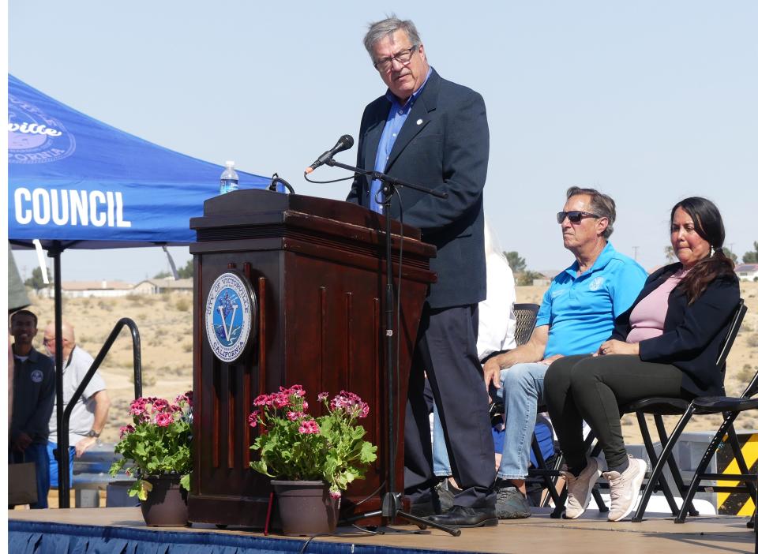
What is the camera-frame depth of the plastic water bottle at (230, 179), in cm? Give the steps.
Edge pixels: (229, 160), (229, 192)
True size across the line of sight ~ 16.7 cm
Size in the image = 192 - 160 = 32 px
Focal length ~ 2310 px
Depth = focal length * true size / size in the image = 2310 * 16.7 / 32 = 1205.5 cm
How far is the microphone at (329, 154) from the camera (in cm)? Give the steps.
Edge pixels: (306, 174), (350, 135)
True size across the line of sight ~ 21.2 cm
Size in the image = sqrt((350 - 306)**2 + (174 - 135)**2) = 59 px
Depth = focal length * true size / size in the image = 2310 * 21.2 / 59 = 830.0 cm
